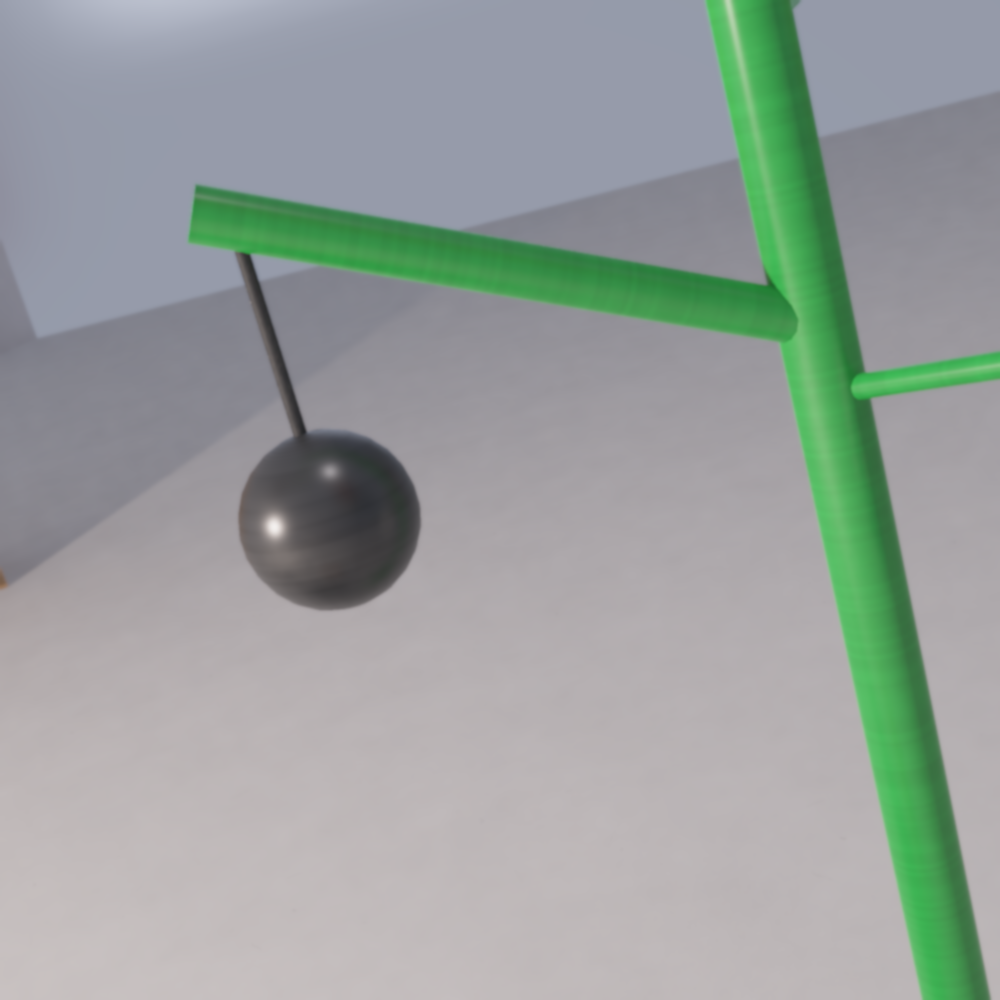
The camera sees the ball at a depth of 12.2 inches.
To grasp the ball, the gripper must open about 1.6 inches.
